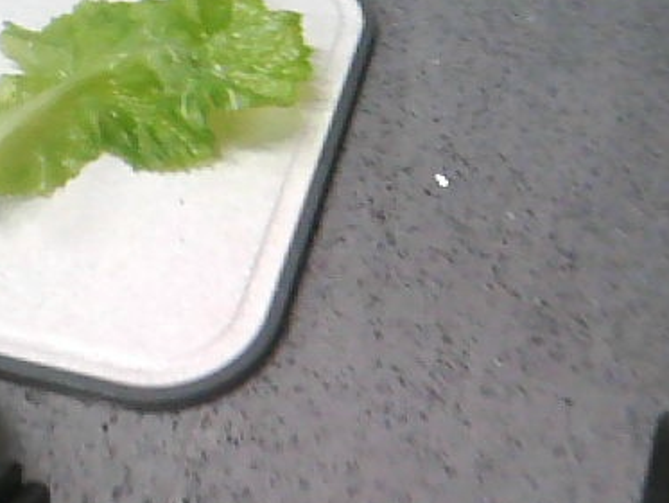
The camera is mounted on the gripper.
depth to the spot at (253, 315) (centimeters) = 31
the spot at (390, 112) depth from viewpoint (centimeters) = 39
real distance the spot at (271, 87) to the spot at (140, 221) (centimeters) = 8
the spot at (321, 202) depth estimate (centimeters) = 36
